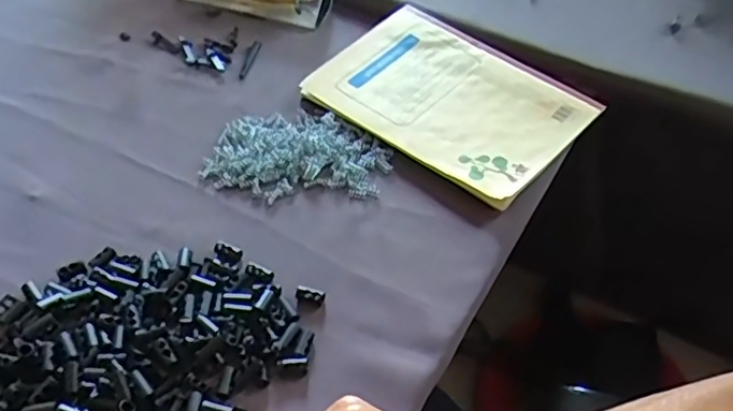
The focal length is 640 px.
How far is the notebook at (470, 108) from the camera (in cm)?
51.9
